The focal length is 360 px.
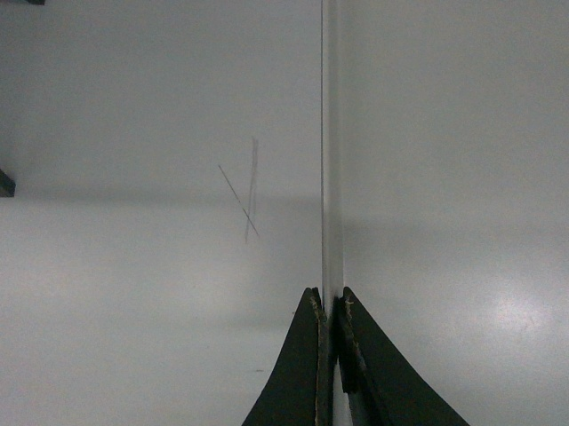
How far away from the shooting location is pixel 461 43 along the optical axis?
0.134 m

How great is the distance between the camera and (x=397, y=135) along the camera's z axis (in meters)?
0.126

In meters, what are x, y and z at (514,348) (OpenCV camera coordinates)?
(0.067, 0.038, 0.108)

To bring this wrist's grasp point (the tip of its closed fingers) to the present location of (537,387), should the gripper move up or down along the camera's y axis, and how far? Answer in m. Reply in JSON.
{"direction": "down", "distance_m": 0.026}

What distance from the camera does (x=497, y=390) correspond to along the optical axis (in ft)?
0.346

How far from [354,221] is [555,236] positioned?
6.4cm

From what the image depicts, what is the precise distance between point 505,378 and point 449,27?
0.406ft

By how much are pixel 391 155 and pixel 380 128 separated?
1.1cm

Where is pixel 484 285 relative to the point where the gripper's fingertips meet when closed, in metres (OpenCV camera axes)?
(0.052, -0.002, 0.014)

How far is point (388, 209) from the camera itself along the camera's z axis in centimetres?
11.9

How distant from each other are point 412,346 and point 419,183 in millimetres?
53

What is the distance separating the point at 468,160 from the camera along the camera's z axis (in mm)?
124

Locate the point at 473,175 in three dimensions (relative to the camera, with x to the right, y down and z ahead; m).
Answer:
(0.062, -0.016, 0.122)

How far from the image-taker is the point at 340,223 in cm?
11.7

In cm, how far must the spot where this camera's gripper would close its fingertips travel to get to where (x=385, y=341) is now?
2.6

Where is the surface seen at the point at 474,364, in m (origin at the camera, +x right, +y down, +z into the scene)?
(0.055, 0.043, 0.108)

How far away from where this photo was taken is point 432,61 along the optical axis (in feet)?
0.438

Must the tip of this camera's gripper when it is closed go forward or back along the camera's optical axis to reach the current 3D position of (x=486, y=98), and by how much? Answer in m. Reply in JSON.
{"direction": "forward", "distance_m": 0.029}

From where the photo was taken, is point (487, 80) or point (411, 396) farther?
point (487, 80)

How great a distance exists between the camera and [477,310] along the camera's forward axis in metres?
0.111

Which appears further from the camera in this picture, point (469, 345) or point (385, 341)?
point (469, 345)

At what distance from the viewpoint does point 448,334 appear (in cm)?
10.9

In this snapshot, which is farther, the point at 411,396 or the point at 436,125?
the point at 436,125

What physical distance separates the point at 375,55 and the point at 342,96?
0.072 ft

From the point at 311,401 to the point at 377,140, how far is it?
0.295 ft
